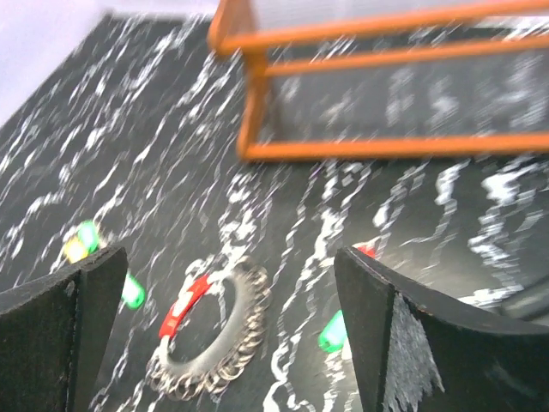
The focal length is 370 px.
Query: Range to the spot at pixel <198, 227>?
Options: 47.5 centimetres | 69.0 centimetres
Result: 47.5 centimetres
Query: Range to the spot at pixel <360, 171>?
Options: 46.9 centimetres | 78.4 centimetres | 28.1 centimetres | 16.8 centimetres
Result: 46.9 centimetres
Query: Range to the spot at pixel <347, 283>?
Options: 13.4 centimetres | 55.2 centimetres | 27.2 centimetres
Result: 13.4 centimetres
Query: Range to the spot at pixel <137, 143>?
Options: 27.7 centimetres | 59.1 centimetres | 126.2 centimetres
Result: 59.1 centimetres
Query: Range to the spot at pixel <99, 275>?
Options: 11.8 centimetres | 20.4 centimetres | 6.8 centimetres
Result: 11.8 centimetres
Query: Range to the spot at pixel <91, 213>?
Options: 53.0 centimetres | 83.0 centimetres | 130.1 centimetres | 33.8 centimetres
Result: 53.0 centimetres
